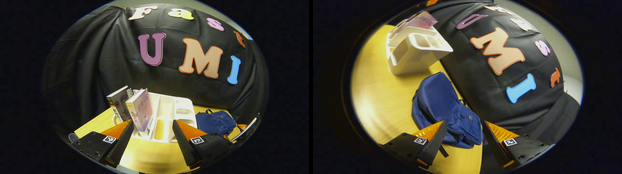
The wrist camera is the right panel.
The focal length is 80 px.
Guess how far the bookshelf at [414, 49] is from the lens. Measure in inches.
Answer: 5.6 inches
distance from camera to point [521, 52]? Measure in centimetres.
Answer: 42.9 centimetres
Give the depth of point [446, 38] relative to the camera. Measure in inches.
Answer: 20.4 inches
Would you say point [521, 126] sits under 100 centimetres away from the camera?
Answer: Yes
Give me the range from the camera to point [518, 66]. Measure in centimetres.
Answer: 47.4 centimetres
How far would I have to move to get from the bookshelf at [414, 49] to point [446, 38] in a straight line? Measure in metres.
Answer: 0.547 metres
